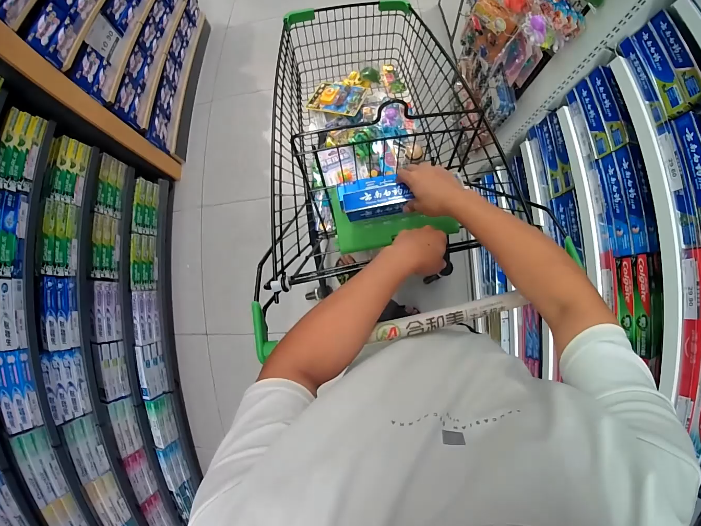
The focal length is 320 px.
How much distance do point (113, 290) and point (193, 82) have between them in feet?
3.88

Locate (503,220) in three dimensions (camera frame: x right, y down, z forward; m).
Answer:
(0.190, -0.054, 0.364)

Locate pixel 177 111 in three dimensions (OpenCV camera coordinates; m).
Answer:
(-0.889, -0.753, 1.310)

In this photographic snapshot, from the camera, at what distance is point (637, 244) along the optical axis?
432 millimetres

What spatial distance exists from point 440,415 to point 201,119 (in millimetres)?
1754

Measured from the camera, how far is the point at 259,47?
5.106 ft

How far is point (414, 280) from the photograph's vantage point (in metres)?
1.31

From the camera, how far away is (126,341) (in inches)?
41.45

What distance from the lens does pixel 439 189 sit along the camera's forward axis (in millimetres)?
452

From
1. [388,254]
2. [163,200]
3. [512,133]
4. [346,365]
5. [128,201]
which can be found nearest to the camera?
[346,365]

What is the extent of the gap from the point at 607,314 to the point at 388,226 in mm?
475

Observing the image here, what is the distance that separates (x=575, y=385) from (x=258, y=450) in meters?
0.28

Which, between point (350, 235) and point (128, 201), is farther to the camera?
point (128, 201)

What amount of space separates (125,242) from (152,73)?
2.448ft

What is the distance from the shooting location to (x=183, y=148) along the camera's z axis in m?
1.41

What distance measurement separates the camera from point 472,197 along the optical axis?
419 mm

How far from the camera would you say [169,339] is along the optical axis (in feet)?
4.34

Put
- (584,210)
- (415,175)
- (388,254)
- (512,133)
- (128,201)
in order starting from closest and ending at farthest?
(388,254), (415,175), (584,210), (512,133), (128,201)

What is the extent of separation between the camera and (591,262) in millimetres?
560

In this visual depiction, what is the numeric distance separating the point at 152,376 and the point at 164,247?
594 mm

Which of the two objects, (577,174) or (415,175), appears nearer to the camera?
(415,175)

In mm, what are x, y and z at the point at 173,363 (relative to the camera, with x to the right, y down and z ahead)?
(-869, 485, 1331)
